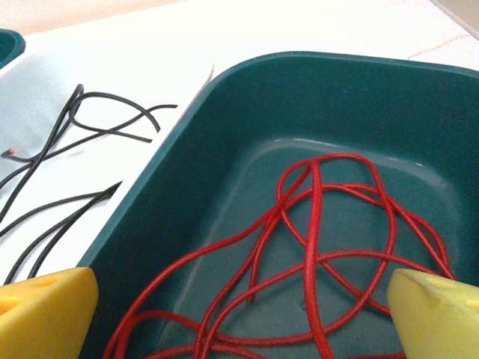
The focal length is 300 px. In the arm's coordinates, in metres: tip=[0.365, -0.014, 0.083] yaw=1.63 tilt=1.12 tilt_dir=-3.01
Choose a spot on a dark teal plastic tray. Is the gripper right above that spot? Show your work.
Dark teal plastic tray: at (278, 110)
Going straight down, the gripper lands at: (259, 326)
Gap right in the picture: about 0.020 m
Gap up in the picture: about 0.127 m
Picture right, in the arm's axes = (cos(yaw), sin(yaw)) = (cos(1.63), sin(1.63)) = (-0.059, 0.998)
Picture up, in the arm's axes = (-sin(yaw), cos(yaw)) = (-0.998, -0.059)
Move = gap right * picture right + gap up * picture up = 0.020 * (-0.059, 0.998) + 0.127 * (-0.998, -0.059) = (-0.128, 0.012) m
Goal = tip + move = (0.365, -0.014) + (-0.128, 0.012) = (0.237, -0.002) m
Distance to move = sqrt((-0.128)^2 + 0.012^2) = 0.129 m
Lined up (within 0.02 m)? 0.129 >= 0.02, so no
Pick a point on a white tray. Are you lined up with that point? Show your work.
White tray: at (152, 72)
Going straight down, the gripper lands at: (259, 326)
Gap right in the picture: about -0.079 m
Gap up in the picture: about 0.184 m
Picture right, in the arm's axes = (cos(yaw), sin(yaw)) = (cos(1.63), sin(1.63)) = (-0.059, 0.998)
Picture up, in the arm's axes = (-sin(yaw), cos(yaw)) = (-0.998, -0.059)
Move = gap right * picture right + gap up * picture up = -0.079 * (-0.059, 0.998) + 0.184 * (-0.998, -0.059) = (-0.179, -0.090) m
Goal = tip + move = (0.365, -0.014) + (-0.179, -0.090) = (0.186, -0.104) m
Distance to move = sqrt((-0.179)^2 + (-0.090)^2) = 0.200 m
Lined up (within 0.02 m)? 0.200 >= 0.02, so no
